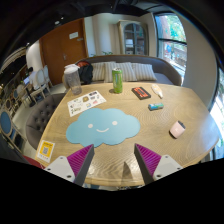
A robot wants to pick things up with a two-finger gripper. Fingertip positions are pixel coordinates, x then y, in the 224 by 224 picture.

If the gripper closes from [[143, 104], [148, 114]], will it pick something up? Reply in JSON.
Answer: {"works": false, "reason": "misses"}

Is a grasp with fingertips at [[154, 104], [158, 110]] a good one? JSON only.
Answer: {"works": true}

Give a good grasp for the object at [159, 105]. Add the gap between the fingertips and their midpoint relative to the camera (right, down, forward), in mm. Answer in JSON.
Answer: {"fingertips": [[147, 105], [151, 111]], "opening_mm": 50, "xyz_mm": [191, -19, 417]}

